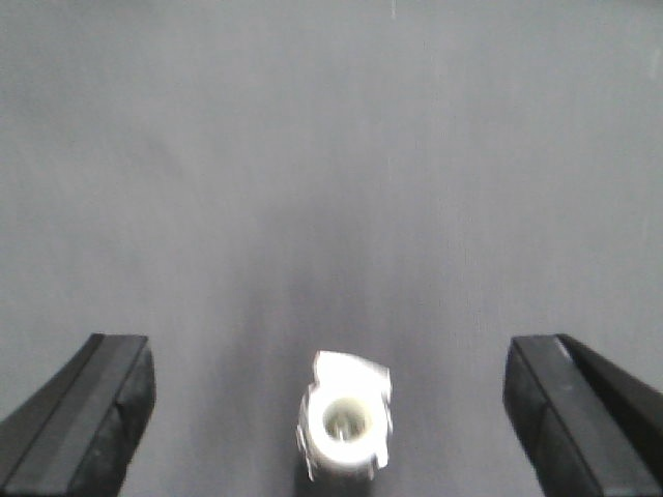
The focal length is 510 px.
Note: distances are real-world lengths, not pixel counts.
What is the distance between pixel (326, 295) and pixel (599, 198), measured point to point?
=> Approximately 0.281 m
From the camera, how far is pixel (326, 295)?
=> Approximately 0.424 m
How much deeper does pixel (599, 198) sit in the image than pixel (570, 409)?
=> Approximately 0.405 m
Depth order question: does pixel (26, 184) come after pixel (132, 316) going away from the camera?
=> Yes
